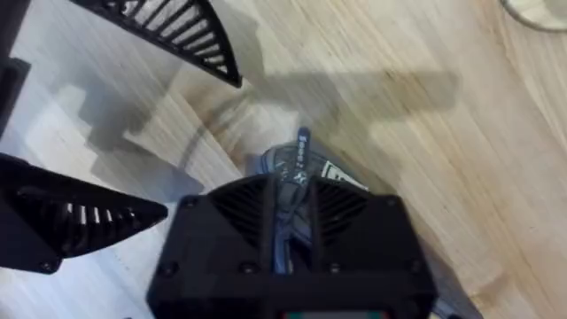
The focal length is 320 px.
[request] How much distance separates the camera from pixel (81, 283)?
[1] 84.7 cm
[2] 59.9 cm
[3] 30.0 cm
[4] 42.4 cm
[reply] [3]
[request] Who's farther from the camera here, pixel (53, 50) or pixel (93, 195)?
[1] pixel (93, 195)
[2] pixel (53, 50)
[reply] [2]
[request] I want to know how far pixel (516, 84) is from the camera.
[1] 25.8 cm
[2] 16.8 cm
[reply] [1]
